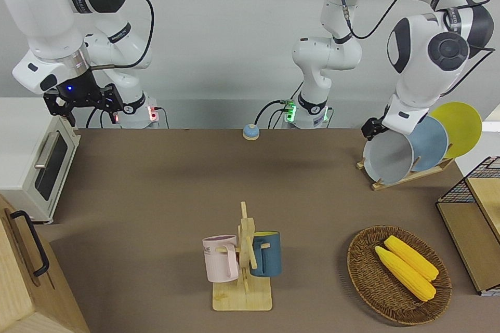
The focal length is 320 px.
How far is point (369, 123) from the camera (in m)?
0.819
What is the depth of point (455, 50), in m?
0.569
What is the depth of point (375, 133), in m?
0.849
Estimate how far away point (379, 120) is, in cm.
81.0
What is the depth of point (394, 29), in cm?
66.2
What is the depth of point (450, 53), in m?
0.569
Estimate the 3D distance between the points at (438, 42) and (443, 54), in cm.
2.4
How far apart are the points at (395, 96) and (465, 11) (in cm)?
18.8
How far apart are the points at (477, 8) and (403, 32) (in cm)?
14.2
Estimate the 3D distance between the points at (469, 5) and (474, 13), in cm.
3.6
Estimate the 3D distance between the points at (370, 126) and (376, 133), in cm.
4.5
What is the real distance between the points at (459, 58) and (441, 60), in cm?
3.1
